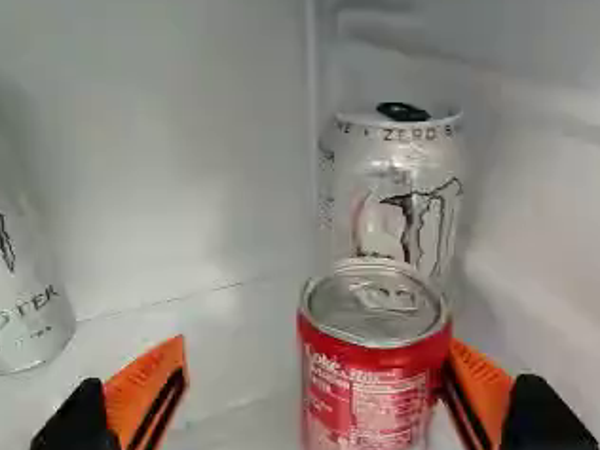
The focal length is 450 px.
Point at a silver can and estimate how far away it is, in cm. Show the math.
Location: (401, 190)
Opposite edges: (320, 182), (461, 203)
Span in the image = sqrt((461 - 320)**2 + (203 - 182)**2) = 143 px
Real span ~ 5.9 cm
Depth = focal length * real span / span in the image = 450 * 5.9 / 143 = 18.6 cm
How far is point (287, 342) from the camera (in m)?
0.411
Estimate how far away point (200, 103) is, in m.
0.297
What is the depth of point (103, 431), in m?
0.123
